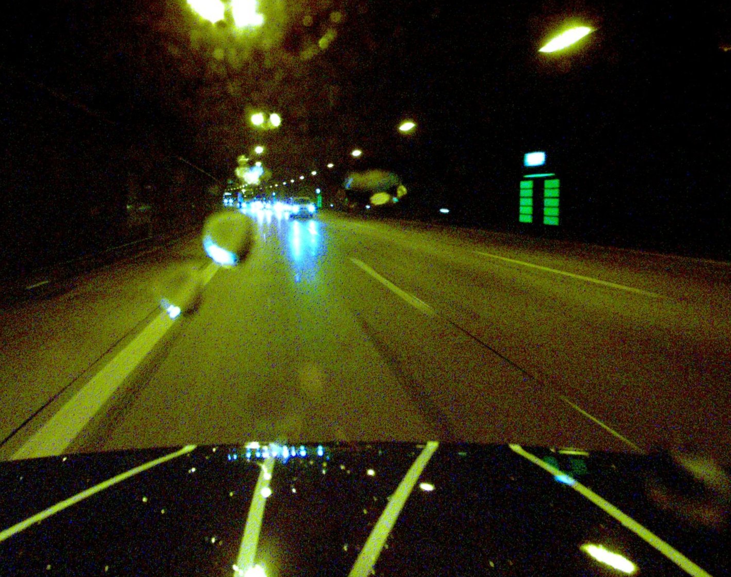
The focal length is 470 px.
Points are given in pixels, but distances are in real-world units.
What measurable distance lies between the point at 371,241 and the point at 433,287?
10.1 metres

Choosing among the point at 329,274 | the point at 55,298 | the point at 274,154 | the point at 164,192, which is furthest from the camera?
the point at 274,154

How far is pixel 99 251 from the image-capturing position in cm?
1299

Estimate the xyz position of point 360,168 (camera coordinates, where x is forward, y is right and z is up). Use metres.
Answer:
(46.23, -0.63, 11.86)

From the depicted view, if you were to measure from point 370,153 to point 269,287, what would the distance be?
961 inches

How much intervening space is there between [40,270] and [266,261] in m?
5.72

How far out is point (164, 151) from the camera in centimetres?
1937

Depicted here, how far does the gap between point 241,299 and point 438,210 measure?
2455 centimetres

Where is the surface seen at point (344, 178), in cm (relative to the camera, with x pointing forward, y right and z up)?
(6071, -287, 1431)

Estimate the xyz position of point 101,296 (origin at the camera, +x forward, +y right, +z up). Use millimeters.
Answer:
(8301, -4989, -224)

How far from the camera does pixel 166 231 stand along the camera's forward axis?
21818 mm

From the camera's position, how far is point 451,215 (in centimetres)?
2928

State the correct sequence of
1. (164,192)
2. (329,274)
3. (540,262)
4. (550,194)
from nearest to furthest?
(329,274), (540,262), (550,194), (164,192)

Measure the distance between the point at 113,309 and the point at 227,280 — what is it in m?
3.02

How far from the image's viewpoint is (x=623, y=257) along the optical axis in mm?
13927

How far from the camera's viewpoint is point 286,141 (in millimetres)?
25223

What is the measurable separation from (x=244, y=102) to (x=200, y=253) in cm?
536

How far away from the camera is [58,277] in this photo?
9502mm

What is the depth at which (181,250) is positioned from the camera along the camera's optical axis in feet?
53.2

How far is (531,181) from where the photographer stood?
20.7 meters

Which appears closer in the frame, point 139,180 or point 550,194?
point 139,180

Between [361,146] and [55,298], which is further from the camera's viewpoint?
[361,146]

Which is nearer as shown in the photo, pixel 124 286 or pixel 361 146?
pixel 124 286
